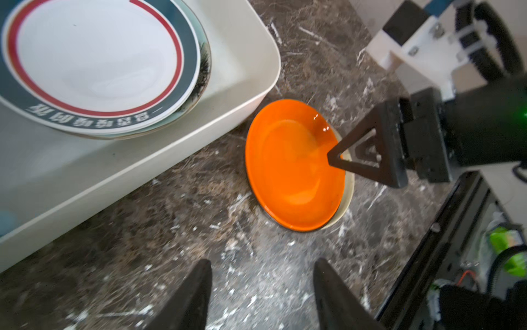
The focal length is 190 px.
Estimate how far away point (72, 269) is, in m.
0.162
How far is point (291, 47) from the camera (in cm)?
31.3
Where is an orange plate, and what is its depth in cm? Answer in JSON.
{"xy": [297, 186], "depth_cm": 24.5}
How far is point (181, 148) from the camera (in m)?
0.159
